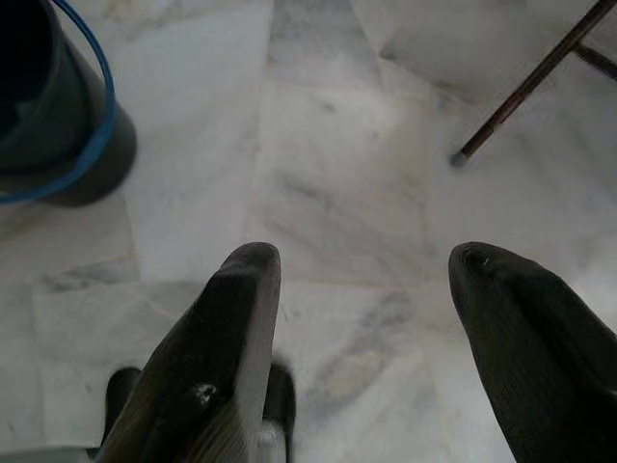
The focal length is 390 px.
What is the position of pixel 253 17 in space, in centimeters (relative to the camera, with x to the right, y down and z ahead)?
(-11.0, -41.0, 75.1)

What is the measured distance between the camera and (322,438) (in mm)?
642

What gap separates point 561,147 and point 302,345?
68.6 centimetres

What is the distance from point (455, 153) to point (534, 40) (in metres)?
0.361

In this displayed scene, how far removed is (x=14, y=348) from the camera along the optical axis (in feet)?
2.103

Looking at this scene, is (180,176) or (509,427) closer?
(509,427)

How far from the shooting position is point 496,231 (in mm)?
742

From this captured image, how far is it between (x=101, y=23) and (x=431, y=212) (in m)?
0.713

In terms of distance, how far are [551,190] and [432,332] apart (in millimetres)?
405

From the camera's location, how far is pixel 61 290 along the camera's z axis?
25.96 inches

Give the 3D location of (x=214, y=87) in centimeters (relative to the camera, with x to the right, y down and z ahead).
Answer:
(-17.8, -26.5, 72.4)

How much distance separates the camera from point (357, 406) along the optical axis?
2.150 feet

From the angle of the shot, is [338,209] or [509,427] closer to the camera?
[509,427]

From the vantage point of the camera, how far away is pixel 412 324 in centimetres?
68.5

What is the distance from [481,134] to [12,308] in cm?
86.6

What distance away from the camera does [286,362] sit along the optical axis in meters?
0.655

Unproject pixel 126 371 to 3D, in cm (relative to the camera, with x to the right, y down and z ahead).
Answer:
(-30.4, 23.6, 64.4)

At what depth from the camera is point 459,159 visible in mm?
754

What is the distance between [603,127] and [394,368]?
27.62 inches

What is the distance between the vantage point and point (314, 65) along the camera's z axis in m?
0.748
